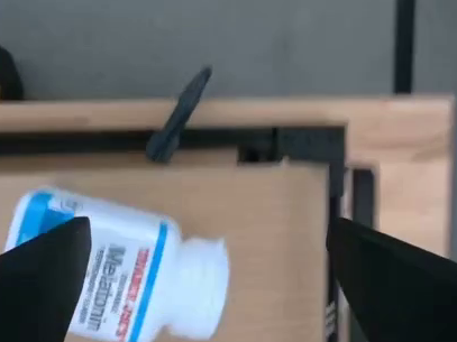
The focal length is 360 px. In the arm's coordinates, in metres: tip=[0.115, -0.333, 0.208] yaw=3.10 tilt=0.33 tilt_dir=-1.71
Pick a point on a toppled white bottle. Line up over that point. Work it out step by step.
Toppled white bottle: at (157, 276)
Where the gripper would land: (196, 203)
Gap right in the image: about -0.017 m
Gap up in the image: about -0.022 m
Image right, in the arm's axes = (cos(yaw), sin(yaw)) = (cos(3.10), sin(3.10)) = (-0.999, 0.042)
Image up, in the arm's axes = (-sin(yaw), cos(yaw)) = (-0.042, -0.999)
Move = gap right * image right + gap up * image up = -0.017 * (-0.999, 0.042) + (-0.022) * (-0.042, -0.999) = (0.018, 0.021) m
Goal = tip + move = (0.115, -0.333) + (0.018, 0.021) = (0.133, -0.312) m
Length of the move = sqrt(0.018^2 + 0.021^2) = 0.028 m
Lined up before moving (within 0.02 m)? 0.028 >= 0.02, so no
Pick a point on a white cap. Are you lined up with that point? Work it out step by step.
White cap: at (200, 284)
Where the gripper would land: (196, 203)
Gap right in the image: about -0.001 m
Gap up in the image: about -0.028 m
Image right, in the arm's axes = (cos(yaw), sin(yaw)) = (cos(3.10), sin(3.10)) = (-0.999, 0.042)
Image up, in the arm's axes = (-sin(yaw), cos(yaw)) = (-0.042, -0.999)
Move = gap right * image right + gap up * image up = -0.001 * (-0.999, 0.042) + (-0.028) * (-0.042, -0.999) = (0.002, 0.028) m
Goal = tip + move = (0.115, -0.333) + (0.002, 0.028) = (0.117, -0.305) m
Length of the move = sqrt(0.002^2 + 0.028^2) = 0.028 m
Lined up (within 0.02 m)? 0.028 >= 0.02, so no
